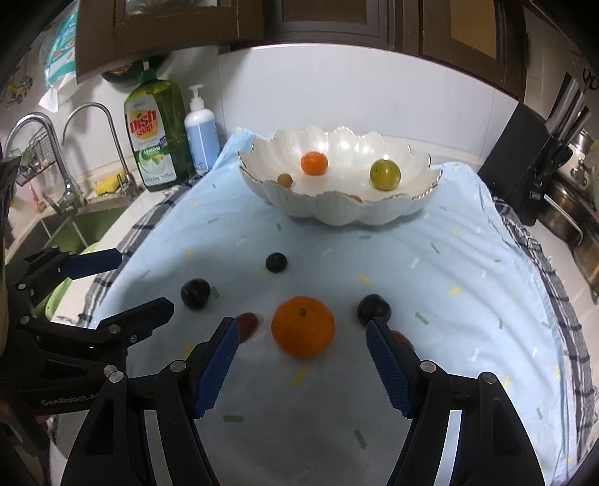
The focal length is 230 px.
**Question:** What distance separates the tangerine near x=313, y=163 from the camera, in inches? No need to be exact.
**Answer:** About 14 inches.

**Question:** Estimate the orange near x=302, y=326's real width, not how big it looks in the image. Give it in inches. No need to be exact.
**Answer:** Looks like 2 inches.

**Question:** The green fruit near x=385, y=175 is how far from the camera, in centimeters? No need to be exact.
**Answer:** Roughly 31 centimeters.

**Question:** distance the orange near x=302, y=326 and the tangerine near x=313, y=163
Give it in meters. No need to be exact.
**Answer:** approx 0.28 meters

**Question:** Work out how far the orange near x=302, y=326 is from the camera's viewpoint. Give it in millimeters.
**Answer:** I'd estimate 150 millimeters.

